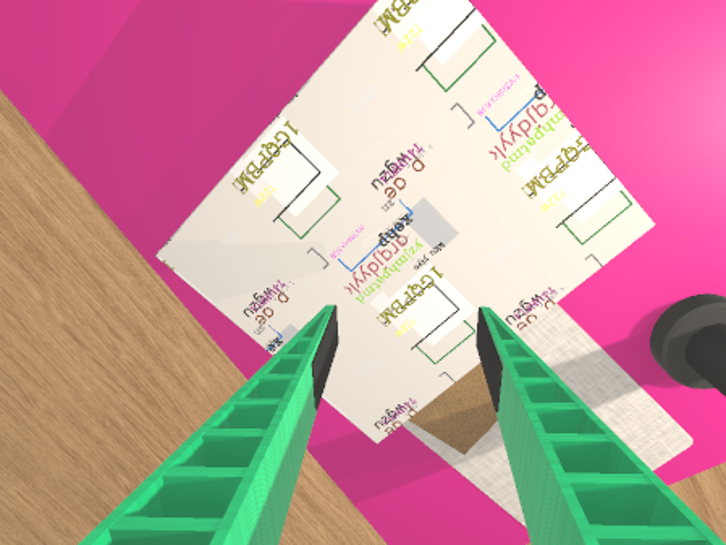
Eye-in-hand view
The surface at [178, 29] lies at roughly 312 mm from the camera.
Along the camera's viewing axis, the box near [406, 204] is 234 mm out.
In this image, the surface at [160, 311] is behind the surface at [700, 460] by roughly 838 mm.
The surface at [590, 401] sits 377 mm from the camera.
The surface at [160, 311] and the box near [406, 204] are 1175 mm apart.
